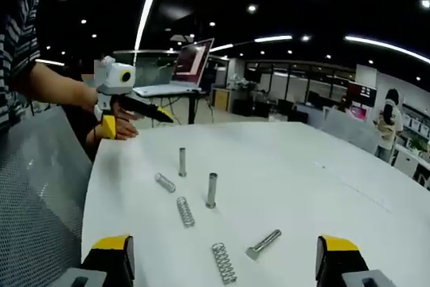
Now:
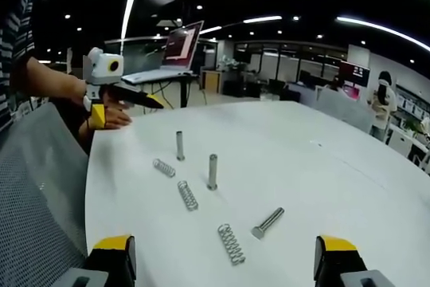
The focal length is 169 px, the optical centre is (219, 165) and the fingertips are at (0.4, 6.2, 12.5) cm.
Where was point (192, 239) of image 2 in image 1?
[185, 255]
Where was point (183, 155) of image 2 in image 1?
[185, 171]
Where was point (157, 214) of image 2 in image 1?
[154, 228]
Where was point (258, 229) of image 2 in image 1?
[252, 250]
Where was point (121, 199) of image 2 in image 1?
[122, 211]
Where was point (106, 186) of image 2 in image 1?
[107, 195]
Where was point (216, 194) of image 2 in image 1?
[214, 213]
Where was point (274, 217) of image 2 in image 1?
[270, 239]
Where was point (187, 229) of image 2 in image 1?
[182, 245]
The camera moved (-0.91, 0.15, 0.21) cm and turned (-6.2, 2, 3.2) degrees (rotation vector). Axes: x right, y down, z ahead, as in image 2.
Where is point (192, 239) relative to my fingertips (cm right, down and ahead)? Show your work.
In image 1: (185, 255)
Lens distortion: too large to triangulate
Depth ≈ 18.7 cm
Right of the camera ≈ -3.2 cm
Down from the camera ≈ 8.9 cm
From the fingertips = (right, down, depth) - fingertips = (-3.2, 8.9, 18.7) - (0.4, 6.2, 12.5) = (-3.6, 2.7, 6.2) cm
Would the fingertips close on that exact spot? no
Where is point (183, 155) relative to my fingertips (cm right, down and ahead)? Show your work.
In image 1: (185, 171)
Lens distortion: small
With the camera's turn undone = (185, 171) rotated by (6.2, -2, -3.2) degrees = (179, 155)
Shift in x = 179 - 183 = -4 px, too small to triangulate
Depth ≈ 33.0 cm
Right of the camera = (x - centre x) × depth / focal length = (183 - 219) × 33.0 / 169 = -7.0 cm
Down from the camera = (y - centre y) × depth / focal length = (155 - 165) × 33.0 / 169 = -2.0 cm
From the fingertips = (right, down, depth) - fingertips = (-7.0, -2.0, 33.0) - (0.4, 6.2, 12.5) = (-7.4, -8.2, 20.5) cm
Would the fingertips close on that exact spot? no
